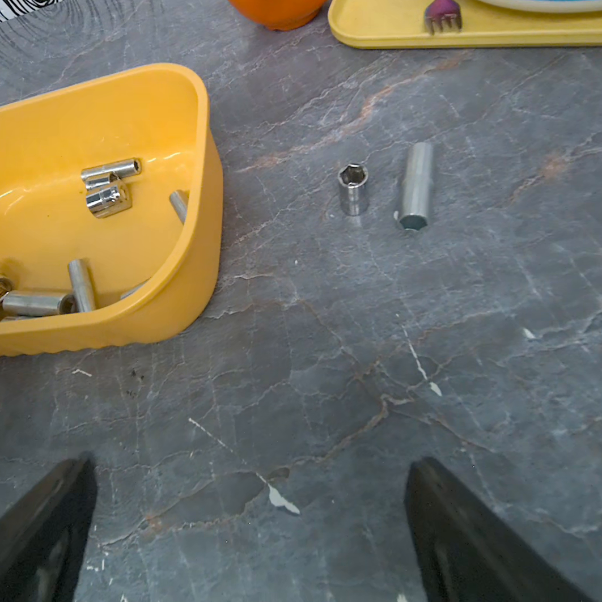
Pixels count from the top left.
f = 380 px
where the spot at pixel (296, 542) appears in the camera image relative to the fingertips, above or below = below
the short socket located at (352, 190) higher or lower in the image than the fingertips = higher
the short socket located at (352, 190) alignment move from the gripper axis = right 6cm, then up 3cm
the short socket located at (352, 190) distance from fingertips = 15cm
